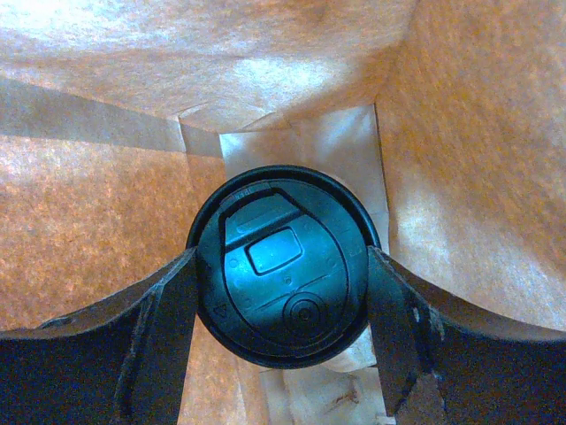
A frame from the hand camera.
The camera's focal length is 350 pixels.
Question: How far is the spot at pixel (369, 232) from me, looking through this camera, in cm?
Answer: 14.0

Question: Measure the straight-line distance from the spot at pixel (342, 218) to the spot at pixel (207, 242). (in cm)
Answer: 5.5

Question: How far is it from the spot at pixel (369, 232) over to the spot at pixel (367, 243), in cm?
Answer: 0.4

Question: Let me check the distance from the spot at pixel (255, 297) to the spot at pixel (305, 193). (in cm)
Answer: 4.5

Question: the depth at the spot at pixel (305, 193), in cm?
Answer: 14.0

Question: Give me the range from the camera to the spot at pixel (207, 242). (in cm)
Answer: 13.7

